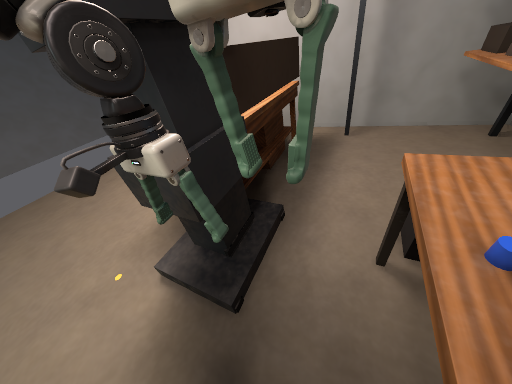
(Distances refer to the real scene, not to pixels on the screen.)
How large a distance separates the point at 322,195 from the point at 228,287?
1.227 metres

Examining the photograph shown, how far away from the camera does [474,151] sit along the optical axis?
6.525 ft

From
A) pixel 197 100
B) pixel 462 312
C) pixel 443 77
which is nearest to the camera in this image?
pixel 462 312

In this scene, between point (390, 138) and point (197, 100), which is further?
point (390, 138)

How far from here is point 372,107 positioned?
2.791m

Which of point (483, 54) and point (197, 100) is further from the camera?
point (483, 54)

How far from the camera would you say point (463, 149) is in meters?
2.050

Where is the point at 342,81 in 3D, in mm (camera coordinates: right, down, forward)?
(1293, -1651, 2759)

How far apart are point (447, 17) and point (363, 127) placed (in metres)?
1.336

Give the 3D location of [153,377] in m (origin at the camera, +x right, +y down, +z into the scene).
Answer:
(-0.535, 0.968, 0.963)

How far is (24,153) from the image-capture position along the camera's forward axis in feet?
14.306

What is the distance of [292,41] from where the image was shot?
6.239ft

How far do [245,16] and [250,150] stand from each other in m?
3.689

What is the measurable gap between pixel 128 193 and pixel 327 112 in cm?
331.4

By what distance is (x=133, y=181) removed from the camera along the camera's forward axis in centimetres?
96.9

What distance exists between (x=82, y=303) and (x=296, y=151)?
198.4 centimetres

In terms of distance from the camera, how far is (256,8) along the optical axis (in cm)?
12.9

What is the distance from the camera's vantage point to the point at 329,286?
3.825ft

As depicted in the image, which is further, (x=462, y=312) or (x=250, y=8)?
(x=462, y=312)

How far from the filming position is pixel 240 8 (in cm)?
11.8

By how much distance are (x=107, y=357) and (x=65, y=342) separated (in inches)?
14.37

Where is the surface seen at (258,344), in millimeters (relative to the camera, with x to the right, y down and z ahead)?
(13, 823, 996)

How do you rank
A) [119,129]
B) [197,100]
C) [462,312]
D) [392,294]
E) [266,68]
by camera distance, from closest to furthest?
[119,129], [462,312], [197,100], [392,294], [266,68]
